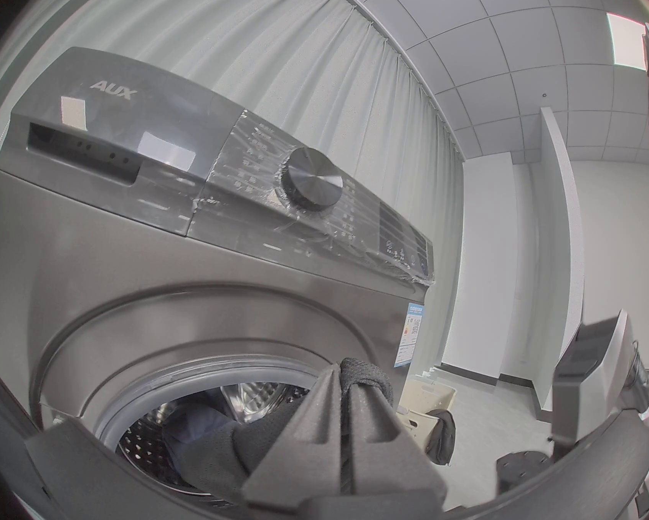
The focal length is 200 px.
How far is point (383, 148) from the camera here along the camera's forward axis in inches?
44.02

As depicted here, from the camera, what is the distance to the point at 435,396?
777mm

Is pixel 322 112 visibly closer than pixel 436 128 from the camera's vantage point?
Yes

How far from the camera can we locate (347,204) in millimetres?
211

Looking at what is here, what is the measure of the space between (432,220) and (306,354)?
1.711m

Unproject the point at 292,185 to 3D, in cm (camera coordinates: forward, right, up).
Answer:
(15.5, -2.6, 6.0)

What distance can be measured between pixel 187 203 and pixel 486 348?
8.414ft

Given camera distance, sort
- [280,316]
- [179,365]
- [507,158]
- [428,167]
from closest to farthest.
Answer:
[179,365] → [280,316] → [428,167] → [507,158]

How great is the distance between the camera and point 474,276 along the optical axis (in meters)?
1.913

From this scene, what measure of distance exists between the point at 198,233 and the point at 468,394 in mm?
2188

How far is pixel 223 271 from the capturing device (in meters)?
0.141

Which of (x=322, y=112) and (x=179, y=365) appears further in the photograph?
(x=322, y=112)

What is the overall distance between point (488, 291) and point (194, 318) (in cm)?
252.1

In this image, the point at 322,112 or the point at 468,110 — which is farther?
the point at 468,110

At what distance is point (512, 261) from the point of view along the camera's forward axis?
1645 millimetres

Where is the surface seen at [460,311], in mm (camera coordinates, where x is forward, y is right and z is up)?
(1933, 1542, -586)

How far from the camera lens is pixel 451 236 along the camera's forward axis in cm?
187.0

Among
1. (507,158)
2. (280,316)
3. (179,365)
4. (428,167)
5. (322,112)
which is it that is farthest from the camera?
(507,158)

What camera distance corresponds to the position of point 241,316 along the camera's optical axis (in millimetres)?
161

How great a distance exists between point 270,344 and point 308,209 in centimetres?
12.9

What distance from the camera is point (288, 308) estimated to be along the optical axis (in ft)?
0.608

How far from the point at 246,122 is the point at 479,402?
214.3cm

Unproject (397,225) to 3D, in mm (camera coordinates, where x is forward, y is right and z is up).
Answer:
(276, 105, 50)
